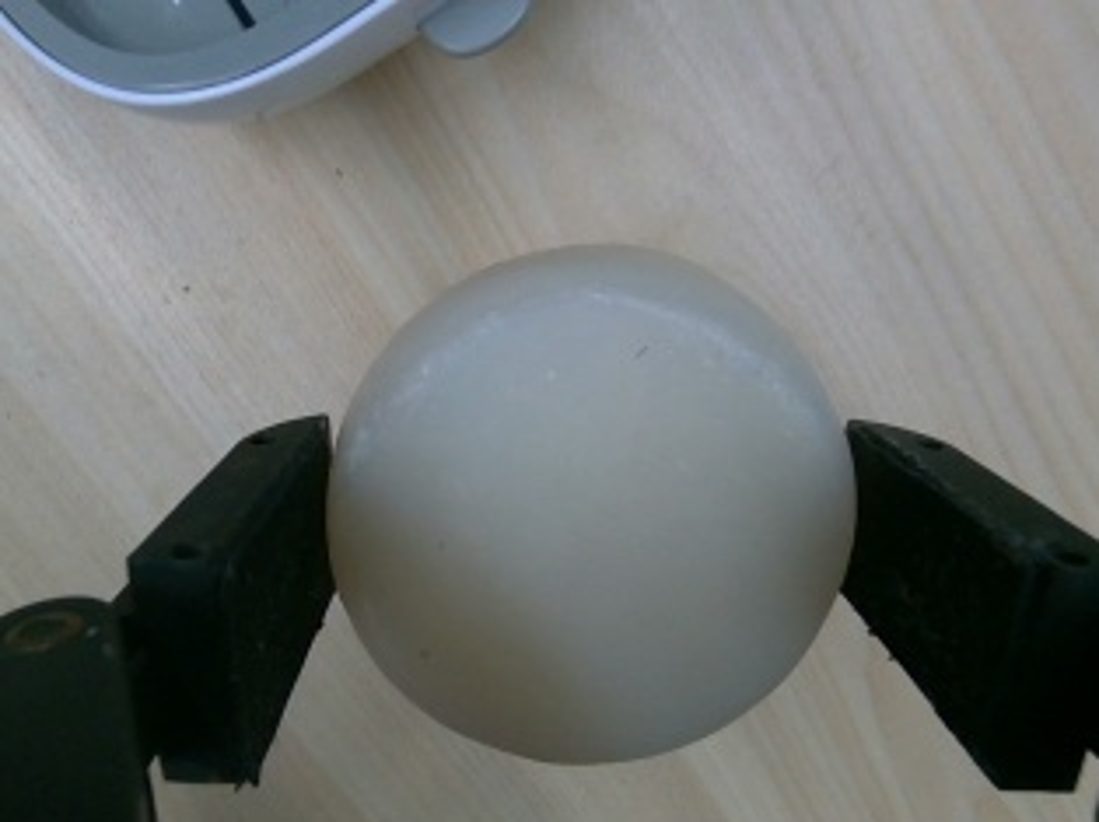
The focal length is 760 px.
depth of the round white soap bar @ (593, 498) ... 7.9 cm
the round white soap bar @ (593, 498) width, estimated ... 5.7 cm
